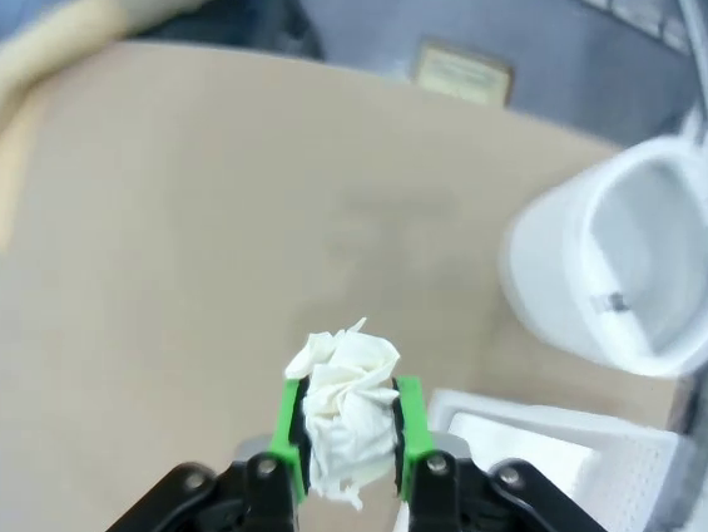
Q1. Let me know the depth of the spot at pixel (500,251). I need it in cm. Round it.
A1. 36 cm

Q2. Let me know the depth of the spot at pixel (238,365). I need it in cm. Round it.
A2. 36 cm

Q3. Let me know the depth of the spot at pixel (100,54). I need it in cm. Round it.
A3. 37 cm

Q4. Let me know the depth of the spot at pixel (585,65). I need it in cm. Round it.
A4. 124 cm

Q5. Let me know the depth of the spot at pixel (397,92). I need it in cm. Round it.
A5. 36 cm

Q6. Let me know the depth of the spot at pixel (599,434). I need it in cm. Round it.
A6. 34 cm

